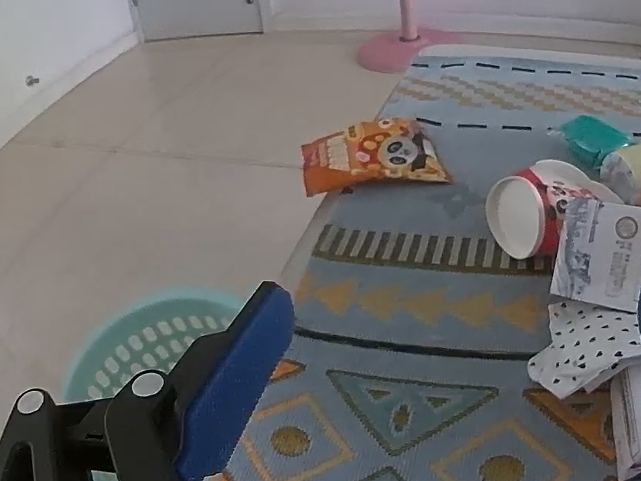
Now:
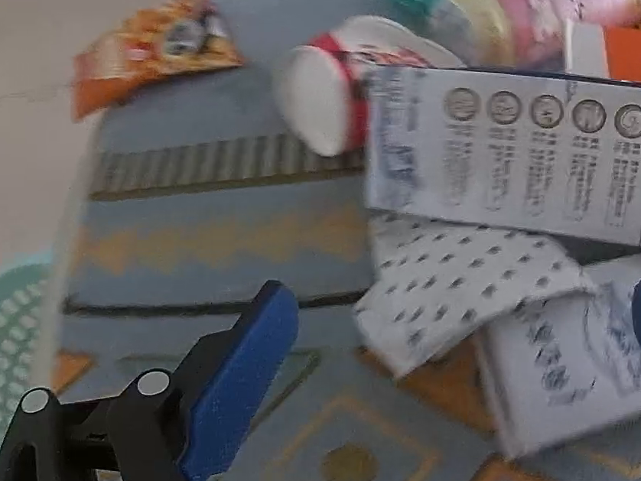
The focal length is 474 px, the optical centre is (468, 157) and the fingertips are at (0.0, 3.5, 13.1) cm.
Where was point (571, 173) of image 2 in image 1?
out of view
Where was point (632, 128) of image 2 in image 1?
out of view
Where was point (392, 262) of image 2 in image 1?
[561, 333]
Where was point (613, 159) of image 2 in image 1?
out of view
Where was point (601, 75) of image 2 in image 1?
out of view
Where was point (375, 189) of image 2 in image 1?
[558, 281]
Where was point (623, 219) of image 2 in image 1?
out of view
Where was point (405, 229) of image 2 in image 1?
[574, 313]
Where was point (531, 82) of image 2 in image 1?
out of view
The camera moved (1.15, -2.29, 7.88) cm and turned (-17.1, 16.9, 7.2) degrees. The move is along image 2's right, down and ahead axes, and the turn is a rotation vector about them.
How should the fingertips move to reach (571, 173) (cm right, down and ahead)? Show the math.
Match in image 1: out of view, so can't triangulate
Depth ≈ 15.5 cm
Right of the camera = (x - centre x) * depth / focal length = (571 - 468) * 15.5 / 474 = 3.4 cm
Down from the camera = (y - centre y) * depth / focal length = (173 - 157) * 15.5 / 474 = 0.5 cm
From the fingertips = (right, down, depth) - fingertips = (3.4, 0.5, 15.5) - (0.0, 3.5, 13.1) = (3.4, -3.0, 2.4) cm
Is that point where the fingertips would close? no
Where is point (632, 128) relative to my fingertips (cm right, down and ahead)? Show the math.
Match in image 1: out of view, so can't triangulate
Depth ≈ 14.9 cm
Right of the camera ≈ 5.4 cm
Down from the camera ≈ -0.9 cm
From the fingertips = (right, down, depth) - fingertips = (5.4, -0.9, 14.9) - (0.0, 3.5, 13.1) = (5.4, -4.4, 1.8) cm
Is that point where the fingertips would close? no
